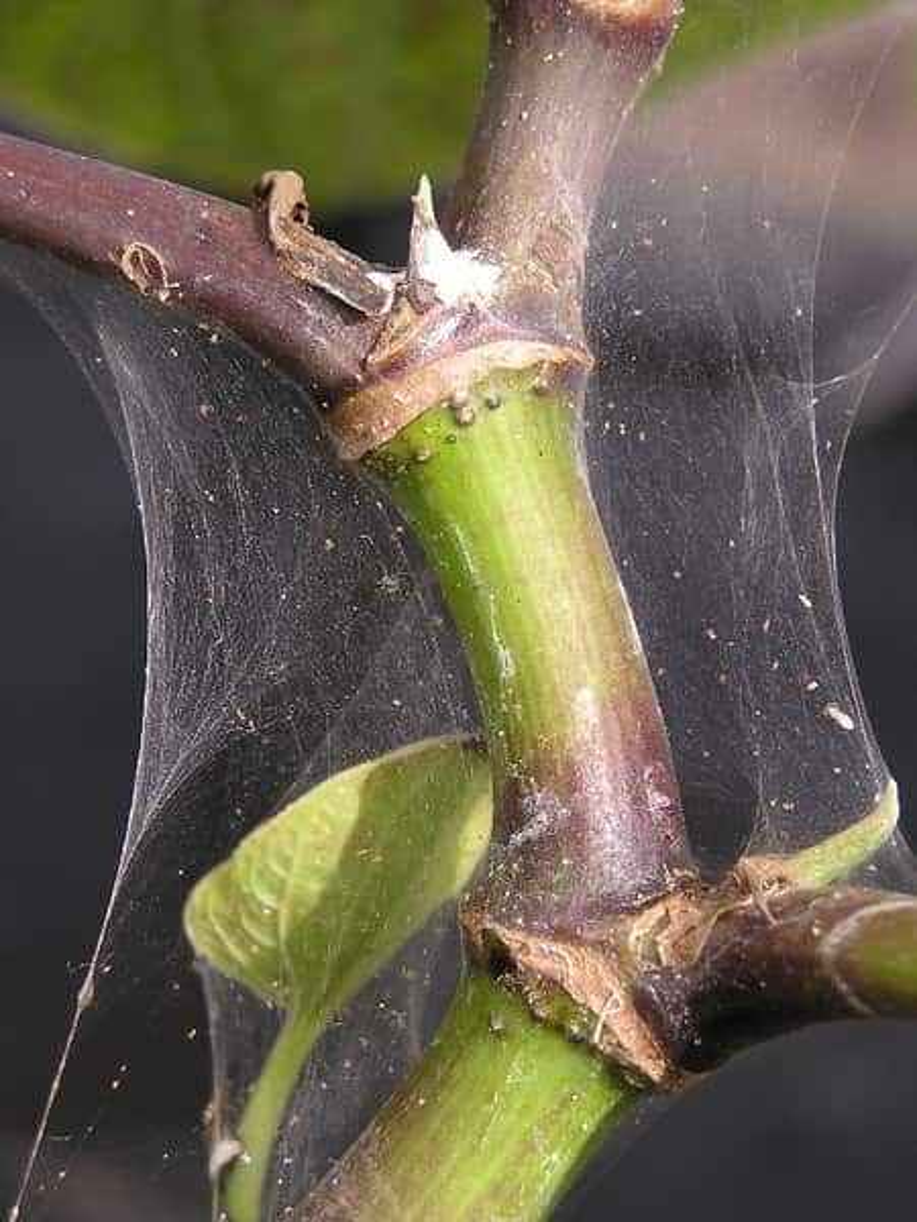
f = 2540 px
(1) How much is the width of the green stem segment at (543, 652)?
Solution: 0.008 meters.
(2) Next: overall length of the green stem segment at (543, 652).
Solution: 0.028 meters.
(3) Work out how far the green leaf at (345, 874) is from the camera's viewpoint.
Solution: 0.143 meters.
